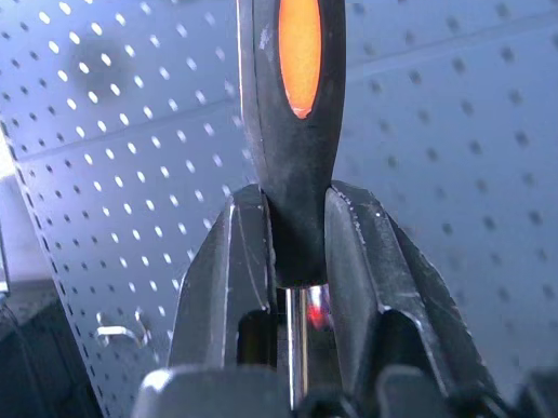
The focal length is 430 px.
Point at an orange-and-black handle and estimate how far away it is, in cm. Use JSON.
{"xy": [292, 24], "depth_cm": 9.0}
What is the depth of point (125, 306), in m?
0.421
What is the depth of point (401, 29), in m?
0.259
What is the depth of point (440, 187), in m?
0.279
